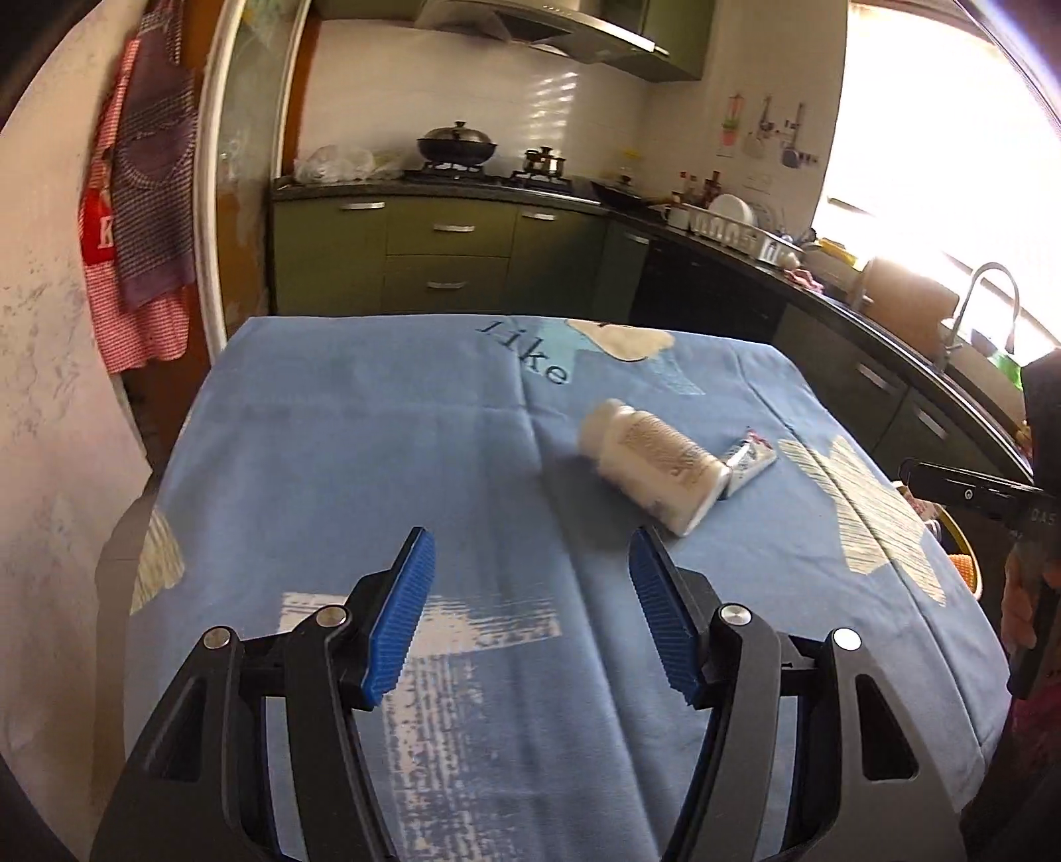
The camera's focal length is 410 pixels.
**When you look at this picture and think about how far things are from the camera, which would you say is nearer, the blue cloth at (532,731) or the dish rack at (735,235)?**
The blue cloth.

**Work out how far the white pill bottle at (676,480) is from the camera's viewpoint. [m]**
0.194 metres.

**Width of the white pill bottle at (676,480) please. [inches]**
1.7 inches.

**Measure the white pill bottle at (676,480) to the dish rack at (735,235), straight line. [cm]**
140.0 centimetres.

